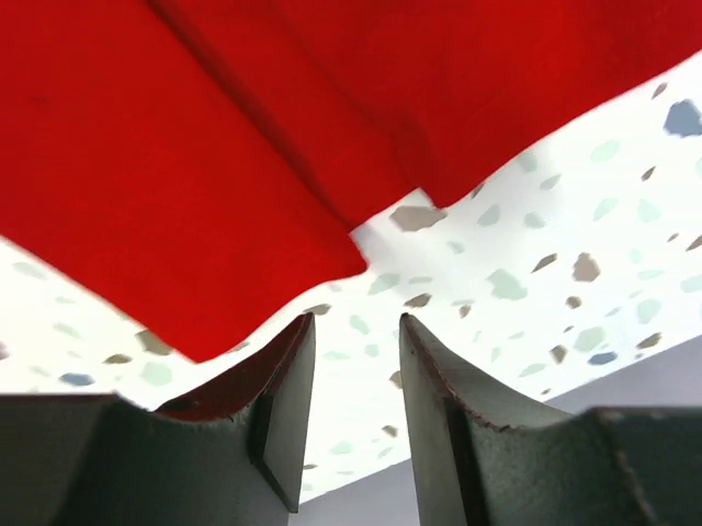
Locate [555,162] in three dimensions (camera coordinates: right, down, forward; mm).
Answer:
(75, -41, 163)

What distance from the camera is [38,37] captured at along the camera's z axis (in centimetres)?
12.3

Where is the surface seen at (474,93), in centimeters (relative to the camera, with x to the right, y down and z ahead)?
(3.7, -5.8, 14.0)

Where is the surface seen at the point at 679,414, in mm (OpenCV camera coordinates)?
(25, 11, 33)

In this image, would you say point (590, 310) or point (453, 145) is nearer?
point (453, 145)

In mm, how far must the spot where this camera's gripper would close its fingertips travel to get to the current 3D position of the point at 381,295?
57

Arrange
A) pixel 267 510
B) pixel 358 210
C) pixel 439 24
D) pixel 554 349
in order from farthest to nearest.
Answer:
pixel 554 349 → pixel 358 210 → pixel 439 24 → pixel 267 510

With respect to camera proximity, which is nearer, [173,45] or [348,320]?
[173,45]

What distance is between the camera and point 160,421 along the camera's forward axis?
0.134 ft

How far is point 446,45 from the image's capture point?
13.0 cm

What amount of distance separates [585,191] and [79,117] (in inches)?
7.33

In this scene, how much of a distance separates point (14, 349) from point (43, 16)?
0.547ft

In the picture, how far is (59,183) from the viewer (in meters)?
0.15

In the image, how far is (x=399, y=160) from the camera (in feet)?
0.51

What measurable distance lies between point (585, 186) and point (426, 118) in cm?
7.6

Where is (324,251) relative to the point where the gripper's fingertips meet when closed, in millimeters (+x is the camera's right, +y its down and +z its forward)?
(-13, -26, 31)

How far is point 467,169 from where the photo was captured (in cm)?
15.4

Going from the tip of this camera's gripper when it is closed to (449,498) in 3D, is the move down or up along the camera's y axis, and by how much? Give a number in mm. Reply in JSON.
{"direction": "down", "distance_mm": 18}

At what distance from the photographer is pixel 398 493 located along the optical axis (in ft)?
1.15

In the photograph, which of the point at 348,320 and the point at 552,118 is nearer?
the point at 552,118

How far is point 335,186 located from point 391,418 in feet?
0.58

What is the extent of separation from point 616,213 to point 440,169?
0.282 feet

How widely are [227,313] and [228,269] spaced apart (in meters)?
0.03

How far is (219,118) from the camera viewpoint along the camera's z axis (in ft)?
0.47

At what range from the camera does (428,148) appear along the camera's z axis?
14.9cm

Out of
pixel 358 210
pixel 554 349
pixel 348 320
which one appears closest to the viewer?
pixel 358 210

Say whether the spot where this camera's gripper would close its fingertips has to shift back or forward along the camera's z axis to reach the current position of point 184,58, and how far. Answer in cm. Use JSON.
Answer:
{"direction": "back", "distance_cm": 1.9}
